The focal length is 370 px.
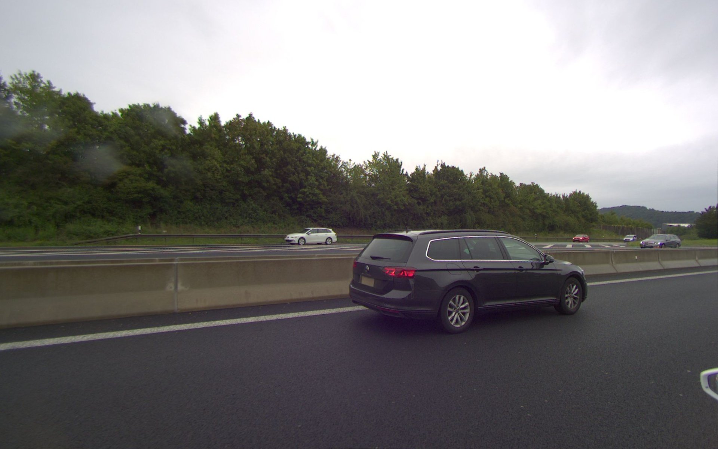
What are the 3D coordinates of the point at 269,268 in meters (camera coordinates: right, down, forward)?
(-1.78, 0.76, 7.08)

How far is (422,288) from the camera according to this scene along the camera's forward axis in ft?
16.4

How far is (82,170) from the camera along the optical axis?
30060 millimetres

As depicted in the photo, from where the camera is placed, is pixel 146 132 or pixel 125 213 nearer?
pixel 125 213

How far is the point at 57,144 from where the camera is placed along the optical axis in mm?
30976

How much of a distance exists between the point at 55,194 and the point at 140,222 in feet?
19.6

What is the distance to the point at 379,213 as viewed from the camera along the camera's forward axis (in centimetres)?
4783

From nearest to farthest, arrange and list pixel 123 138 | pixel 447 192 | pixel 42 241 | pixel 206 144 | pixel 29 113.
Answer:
1. pixel 42 241
2. pixel 29 113
3. pixel 123 138
4. pixel 206 144
5. pixel 447 192

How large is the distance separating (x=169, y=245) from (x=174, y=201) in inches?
438

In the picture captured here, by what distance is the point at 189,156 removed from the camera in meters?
37.9

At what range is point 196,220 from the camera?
113 feet

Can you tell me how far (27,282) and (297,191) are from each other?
3645 cm

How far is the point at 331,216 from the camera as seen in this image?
143ft

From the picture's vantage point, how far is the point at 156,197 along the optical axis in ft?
108

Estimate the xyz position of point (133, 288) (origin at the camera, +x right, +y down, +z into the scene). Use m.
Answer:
(-3.71, 0.96, 5.99)

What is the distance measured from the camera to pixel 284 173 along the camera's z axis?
134ft

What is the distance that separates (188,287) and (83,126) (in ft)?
111

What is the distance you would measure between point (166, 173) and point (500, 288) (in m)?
36.6

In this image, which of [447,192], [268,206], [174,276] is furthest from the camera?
[447,192]

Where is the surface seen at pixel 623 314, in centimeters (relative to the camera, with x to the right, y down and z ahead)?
(463, 148, 650)

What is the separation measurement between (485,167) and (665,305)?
67217 mm

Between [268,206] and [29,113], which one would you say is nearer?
[29,113]
